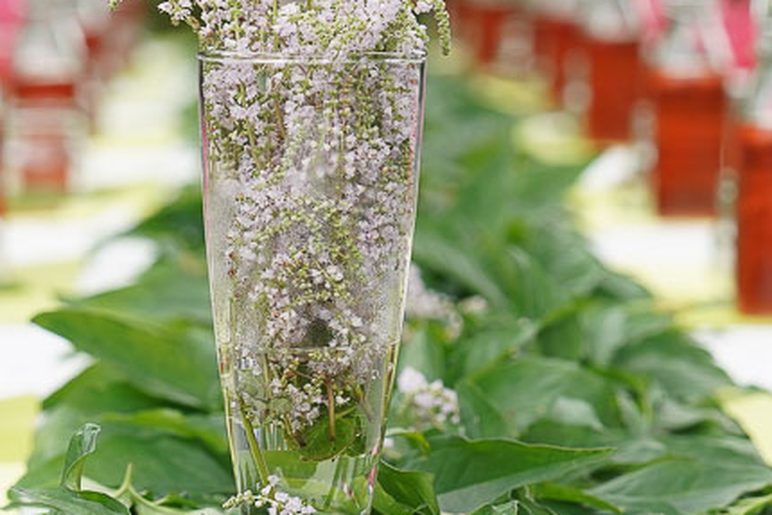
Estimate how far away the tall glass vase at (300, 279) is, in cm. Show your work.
Edge pixels: (312, 57), (312, 502)
Real span ~ 22.1 cm
Apparent span = 502 - 57 = 445 px
Focal length ~ 2610 px
Depth = focal length * real span / apparent span = 2610 * 22.1 / 445 = 129.6 cm
